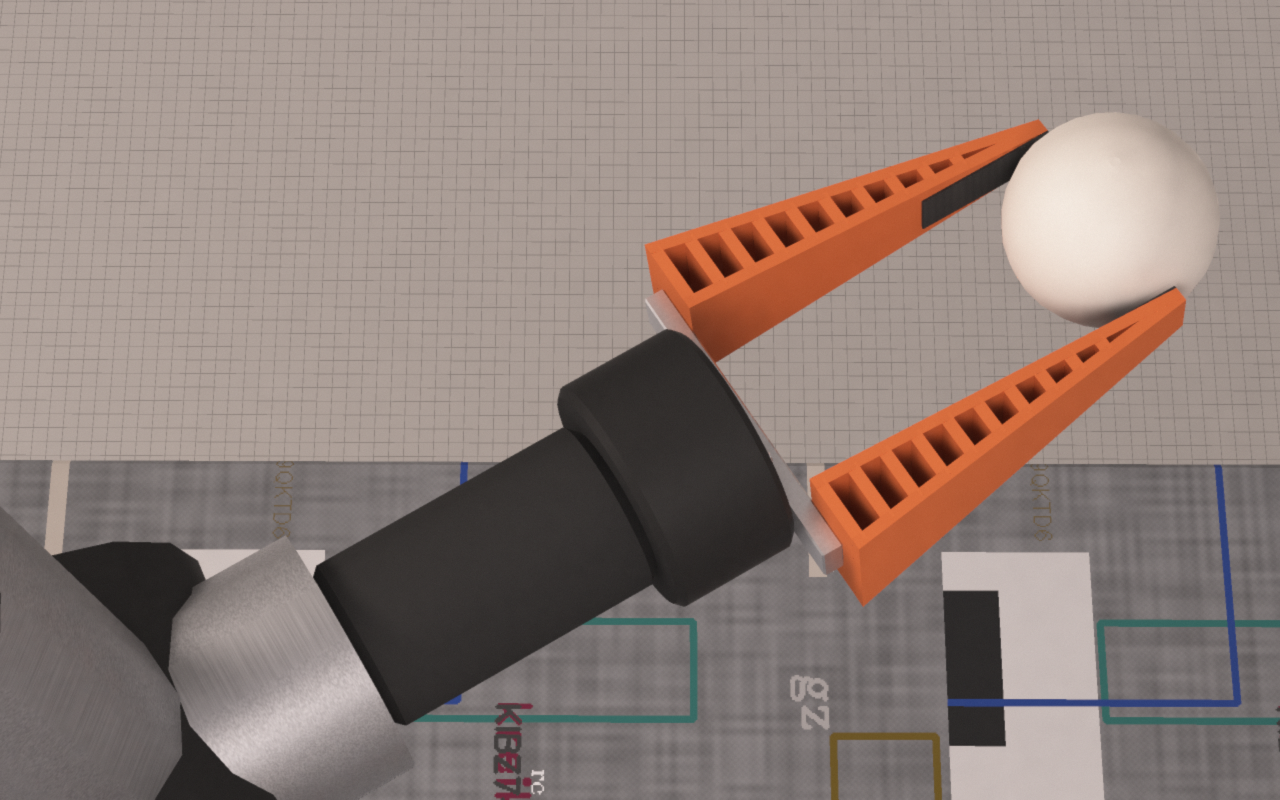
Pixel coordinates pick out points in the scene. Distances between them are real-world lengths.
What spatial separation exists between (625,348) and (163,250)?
0.289m

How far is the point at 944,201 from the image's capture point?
29.44 inches

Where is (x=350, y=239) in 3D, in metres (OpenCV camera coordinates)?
(-0.177, -0.098, 1.720)

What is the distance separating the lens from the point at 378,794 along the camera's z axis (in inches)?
37.60

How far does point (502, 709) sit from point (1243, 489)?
27.3 centimetres

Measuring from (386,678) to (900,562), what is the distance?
0.133 m

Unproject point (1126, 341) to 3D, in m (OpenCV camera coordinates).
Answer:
(0.123, -0.015, 0.714)

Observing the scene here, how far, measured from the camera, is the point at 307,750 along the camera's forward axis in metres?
0.672

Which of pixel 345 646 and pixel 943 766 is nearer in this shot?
pixel 345 646

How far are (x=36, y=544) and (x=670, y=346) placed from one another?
172mm

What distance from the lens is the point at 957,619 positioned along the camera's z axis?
98.0cm

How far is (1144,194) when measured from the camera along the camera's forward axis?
0.714 metres

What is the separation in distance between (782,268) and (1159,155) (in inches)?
3.95

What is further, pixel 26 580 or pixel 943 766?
pixel 943 766

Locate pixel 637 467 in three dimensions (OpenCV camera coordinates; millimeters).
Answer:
(-1, 16, 686)

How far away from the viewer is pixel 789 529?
0.705 m

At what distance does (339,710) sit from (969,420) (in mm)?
174

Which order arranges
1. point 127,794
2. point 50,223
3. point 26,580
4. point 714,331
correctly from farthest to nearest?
point 50,223 → point 714,331 → point 127,794 → point 26,580

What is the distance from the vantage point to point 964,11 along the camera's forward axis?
178.3cm

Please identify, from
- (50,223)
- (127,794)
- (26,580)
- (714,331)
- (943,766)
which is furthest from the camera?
(50,223)

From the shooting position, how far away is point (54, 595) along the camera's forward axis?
60.4 centimetres

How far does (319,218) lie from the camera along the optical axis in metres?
1.725
